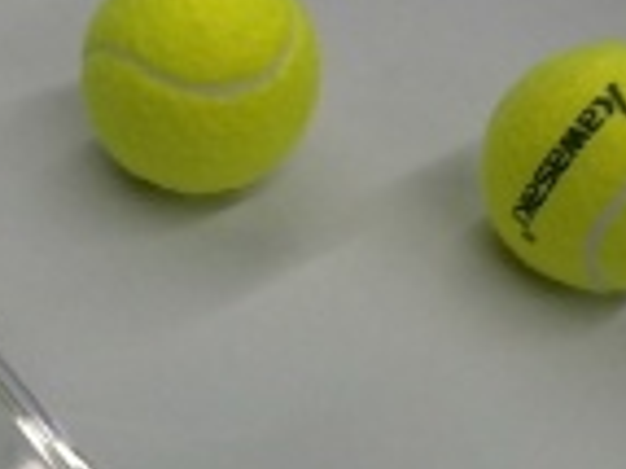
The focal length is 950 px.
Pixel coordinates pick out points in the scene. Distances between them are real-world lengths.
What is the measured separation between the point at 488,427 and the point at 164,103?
10.9 cm

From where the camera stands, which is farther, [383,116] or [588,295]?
[383,116]

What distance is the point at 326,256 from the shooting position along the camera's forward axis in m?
0.27

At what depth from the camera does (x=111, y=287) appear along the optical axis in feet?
0.78

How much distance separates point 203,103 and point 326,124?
0.08 metres

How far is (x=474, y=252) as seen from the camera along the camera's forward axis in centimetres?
28.3

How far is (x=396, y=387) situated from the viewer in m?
0.24

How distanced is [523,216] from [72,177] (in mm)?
122

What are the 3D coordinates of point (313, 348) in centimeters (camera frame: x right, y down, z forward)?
(-0.1, 2.8, 24.1)

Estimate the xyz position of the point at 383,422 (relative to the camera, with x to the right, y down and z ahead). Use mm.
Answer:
(15, 43, 231)

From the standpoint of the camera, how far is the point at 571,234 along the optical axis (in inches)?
9.87

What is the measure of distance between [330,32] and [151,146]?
0.433ft

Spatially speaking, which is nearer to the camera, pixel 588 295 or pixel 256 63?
pixel 256 63

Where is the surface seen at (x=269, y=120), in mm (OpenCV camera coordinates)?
(-12, -29, 243)

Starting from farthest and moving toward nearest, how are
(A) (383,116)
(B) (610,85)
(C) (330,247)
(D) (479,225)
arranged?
(A) (383,116) → (D) (479,225) → (C) (330,247) → (B) (610,85)

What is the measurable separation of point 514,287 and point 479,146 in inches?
2.42

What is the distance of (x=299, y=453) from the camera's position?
0.22 metres

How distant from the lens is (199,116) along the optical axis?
9.18 inches

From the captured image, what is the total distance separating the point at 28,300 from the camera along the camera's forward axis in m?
0.23

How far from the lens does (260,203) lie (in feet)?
0.90

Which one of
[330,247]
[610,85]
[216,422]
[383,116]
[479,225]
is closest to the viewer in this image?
[216,422]

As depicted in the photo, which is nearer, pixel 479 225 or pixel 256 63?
pixel 256 63
